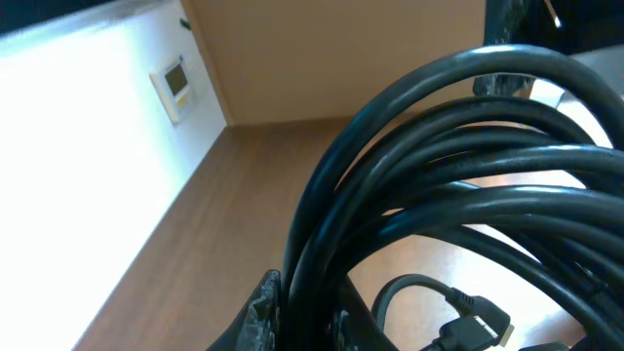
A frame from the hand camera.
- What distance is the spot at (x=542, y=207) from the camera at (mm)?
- 74 mm.
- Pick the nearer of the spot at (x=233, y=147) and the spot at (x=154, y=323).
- That's the spot at (x=154, y=323).
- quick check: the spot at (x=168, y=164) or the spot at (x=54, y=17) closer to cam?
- The spot at (x=54, y=17) is closer.
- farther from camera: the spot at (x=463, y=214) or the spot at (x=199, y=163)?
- The spot at (x=199, y=163), it's more distant.
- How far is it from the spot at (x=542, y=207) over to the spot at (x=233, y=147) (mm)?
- Roughly 862 mm in a straight line.
